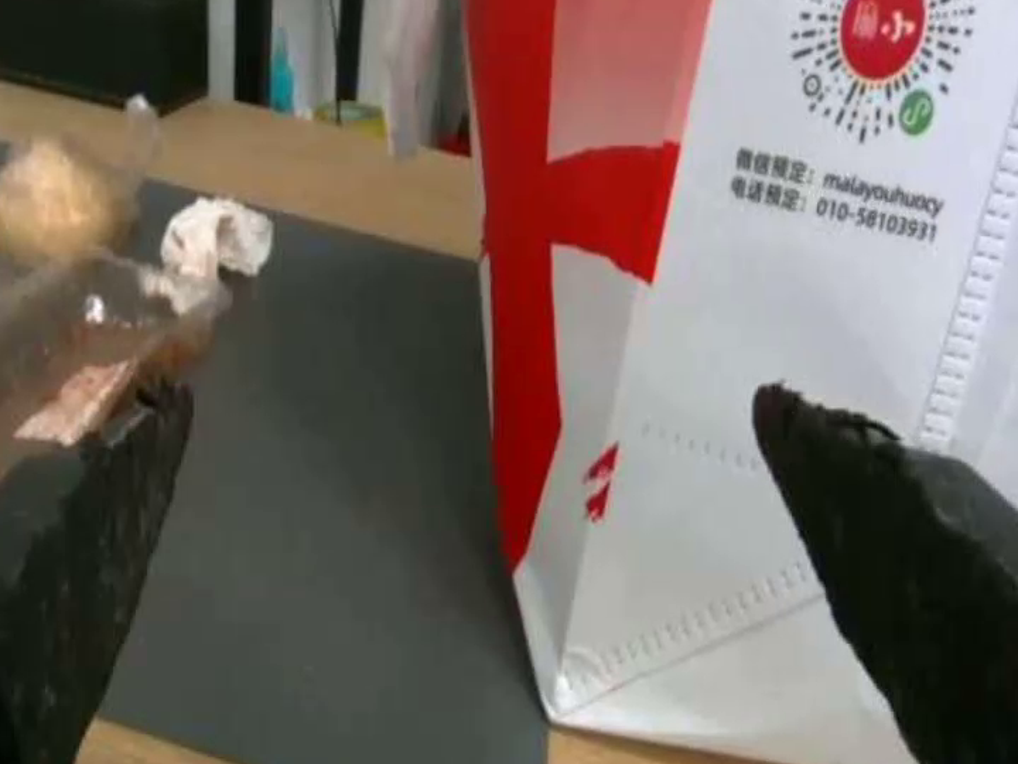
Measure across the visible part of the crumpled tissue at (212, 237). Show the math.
Actual span: about 7.5 cm
Opposite edges: (164, 233), (271, 243)
Apparent span = sqrt((271 - 164)^2 + (243 - 233)^2) = 107 px
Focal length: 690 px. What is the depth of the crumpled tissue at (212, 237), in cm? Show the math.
Distance = focal length * actual span / apparent span = 690 * 7.5 / 107 = 48.4 cm
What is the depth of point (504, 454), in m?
0.29
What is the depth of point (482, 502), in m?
0.36
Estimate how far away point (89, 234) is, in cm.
46.0
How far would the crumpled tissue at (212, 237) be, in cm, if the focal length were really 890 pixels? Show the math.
Distance = focal length * actual span / apparent span = 890 * 7.5 / 107 = 62.4 cm
